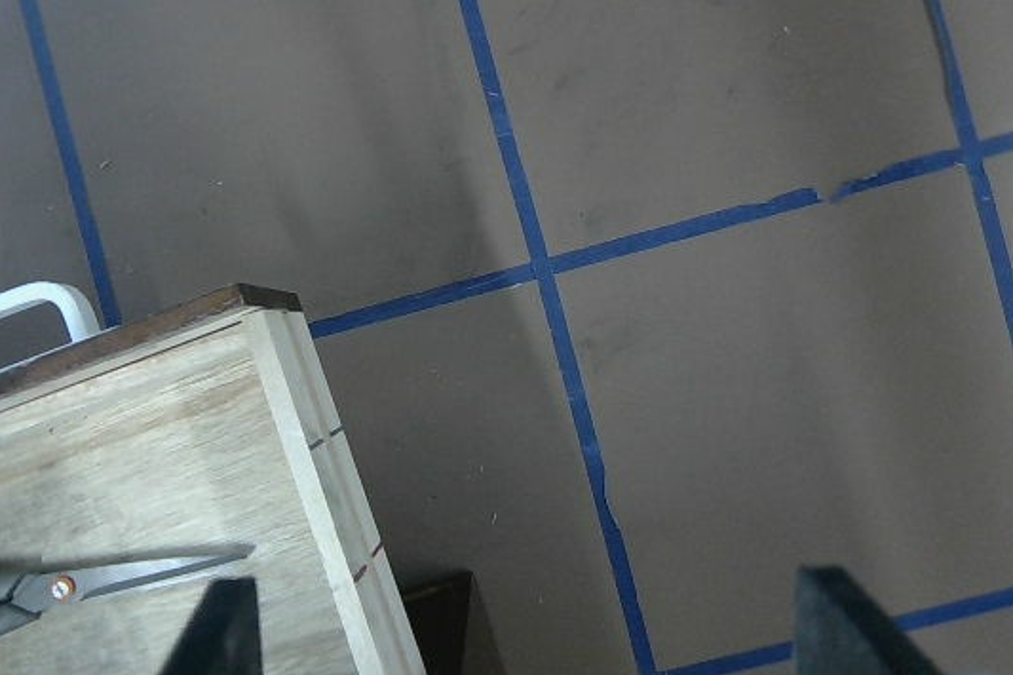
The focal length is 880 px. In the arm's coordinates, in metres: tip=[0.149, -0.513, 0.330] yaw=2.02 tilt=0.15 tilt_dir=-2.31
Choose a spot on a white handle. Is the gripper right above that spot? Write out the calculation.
White handle: at (65, 297)
Going straight down, the gripper lands at: (518, 395)
Gap right in the image ≈ -0.183 m
Gap up in the image ≈ 0.058 m
Image right, in the arm's axes = (cos(yaw), sin(yaw)) = (cos(2.02), sin(2.02)) = (-0.434, 0.901)
Image up, in the arm's axes = (-sin(yaw), cos(yaw)) = (-0.901, -0.434)
Move = gap right × image right + gap up × image up = -0.183 × (-0.434, 0.901) + 0.058 × (-0.901, -0.434) = (0.027, -0.190) m
Goal = tip + move = (0.149, -0.513) + (0.027, -0.190) = (0.176, -0.703) m
Length of the move = √(0.027² + (-0.190)²) = 0.192 m
Lined up (within 0.02 m)? 0.192 ≥ 0.02, so no
